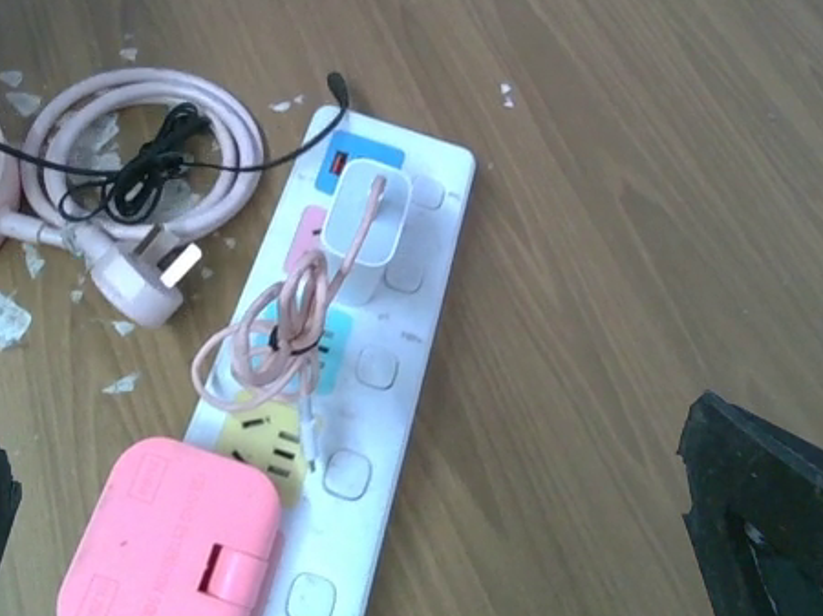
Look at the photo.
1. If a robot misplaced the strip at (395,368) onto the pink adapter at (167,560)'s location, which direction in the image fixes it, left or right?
Right
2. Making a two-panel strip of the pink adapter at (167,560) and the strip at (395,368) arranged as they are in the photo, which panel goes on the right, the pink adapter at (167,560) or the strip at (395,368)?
The strip
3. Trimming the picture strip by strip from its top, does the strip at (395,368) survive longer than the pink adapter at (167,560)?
No
